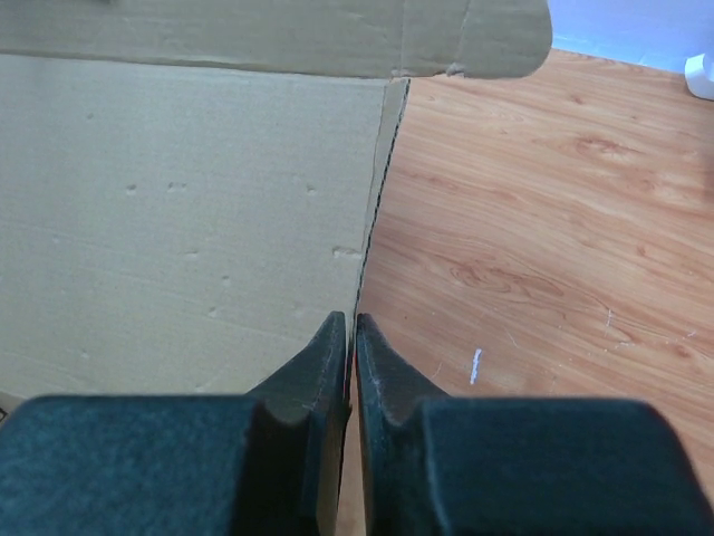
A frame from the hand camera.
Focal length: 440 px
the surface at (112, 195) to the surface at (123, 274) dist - 3.8 cm
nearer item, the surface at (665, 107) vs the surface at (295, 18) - the surface at (295, 18)
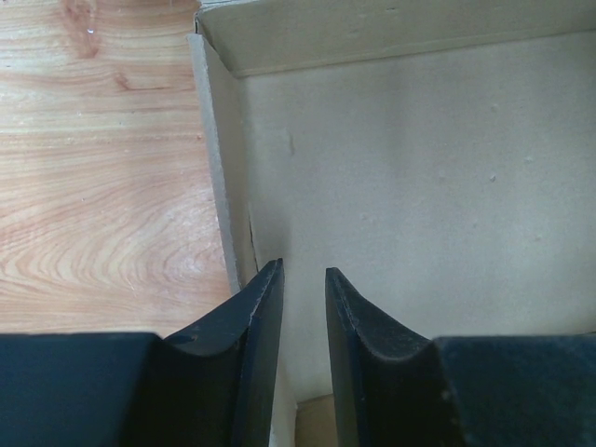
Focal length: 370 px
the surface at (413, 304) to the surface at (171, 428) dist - 17.9 cm
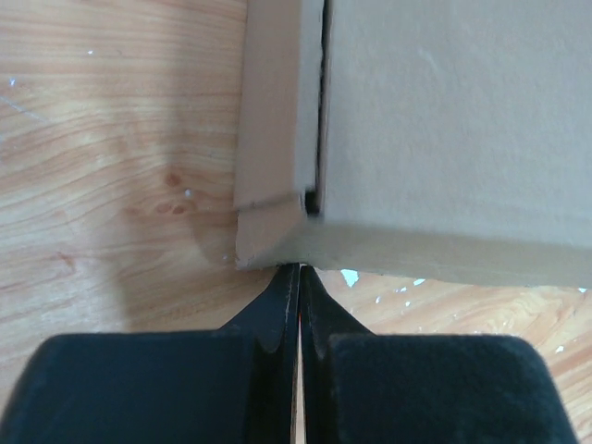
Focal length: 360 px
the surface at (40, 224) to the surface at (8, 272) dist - 1.8 cm
